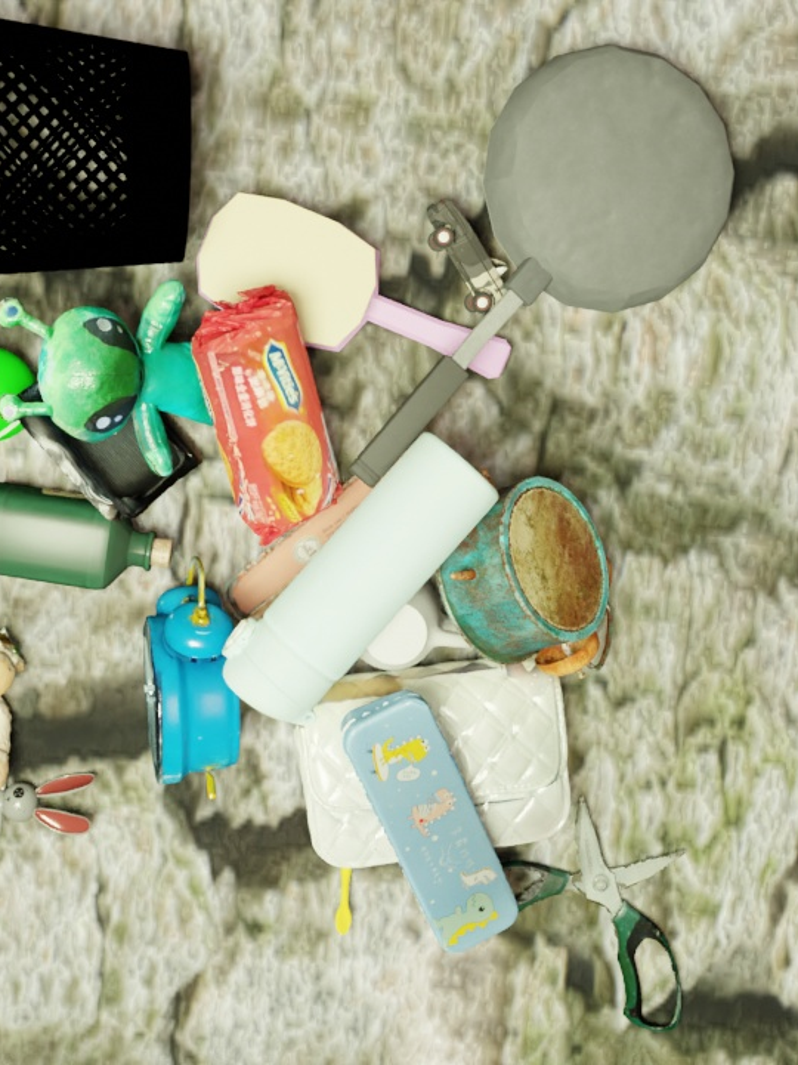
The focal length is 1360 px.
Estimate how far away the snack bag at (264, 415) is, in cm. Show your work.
Edge pixels: (236, 301), (300, 524)
True size across the line of sight ≈ 15.5 cm
Size in the image = √((300 − 236)² + (524 − 301)²) = 232 px
Distance from the camera = focal length × true size / size in the image = 1360 × 15.5 / 232 = 90.9 cm
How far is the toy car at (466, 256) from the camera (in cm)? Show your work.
Edge pixels: (435, 201), (497, 301)
True size across the line of sight ≈ 8.1 cm
Size in the image = √((497 − 435)² + (301 − 201)²) = 118 px
Distance from the camera = focal length × true size / size in the image = 1360 × 8.1 / 118 = 93.4 cm
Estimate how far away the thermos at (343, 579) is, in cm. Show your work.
Edge pixels: (463, 457), (245, 703)
True size across the line of sight ≈ 21.1 cm
Size in the image = √((463 − 245)² + (703 − 457)²) = 329 px
Distance from the camera = focal length × true size / size in the image = 1360 × 21.1 / 329 = 87.2 cm
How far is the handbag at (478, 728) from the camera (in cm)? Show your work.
Edge pixels: (301, 786), (568, 745)
True size across the line of sight ≈ 19.2 cm
Size in the image = √((568 − 301)² + (786 − 745)²) = 270 px
Distance from the camera = focal length × true size / size in the image = 1360 × 19.2 / 270 = 96.7 cm
